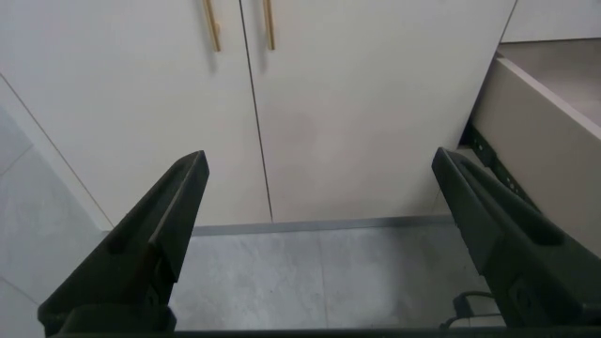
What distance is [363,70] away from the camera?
51.6 centimetres

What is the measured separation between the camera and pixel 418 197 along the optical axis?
0.752m

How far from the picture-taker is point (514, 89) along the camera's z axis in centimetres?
49.5

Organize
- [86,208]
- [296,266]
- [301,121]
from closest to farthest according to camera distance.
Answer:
[301,121] → [86,208] → [296,266]

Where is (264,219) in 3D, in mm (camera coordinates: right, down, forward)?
(-84, 118, 774)

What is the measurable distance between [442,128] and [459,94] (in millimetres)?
75

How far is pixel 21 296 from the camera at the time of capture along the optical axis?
52.8 centimetres

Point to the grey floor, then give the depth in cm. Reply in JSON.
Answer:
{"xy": [319, 272], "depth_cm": 78.2}

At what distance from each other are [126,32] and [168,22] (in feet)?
0.210

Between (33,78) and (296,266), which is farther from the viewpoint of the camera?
(296,266)

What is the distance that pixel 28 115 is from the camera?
0.516m

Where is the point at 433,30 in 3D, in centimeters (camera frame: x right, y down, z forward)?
(21.0, -22.0, 47.6)

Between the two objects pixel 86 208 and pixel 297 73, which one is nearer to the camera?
pixel 297 73

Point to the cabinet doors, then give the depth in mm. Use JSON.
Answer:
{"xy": [365, 112], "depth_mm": 574}

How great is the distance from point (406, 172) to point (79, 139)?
25.78 inches

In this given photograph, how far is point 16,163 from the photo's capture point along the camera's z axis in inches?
20.68

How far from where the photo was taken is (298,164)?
654 millimetres

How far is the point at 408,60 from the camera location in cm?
50.8

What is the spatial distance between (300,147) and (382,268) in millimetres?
403
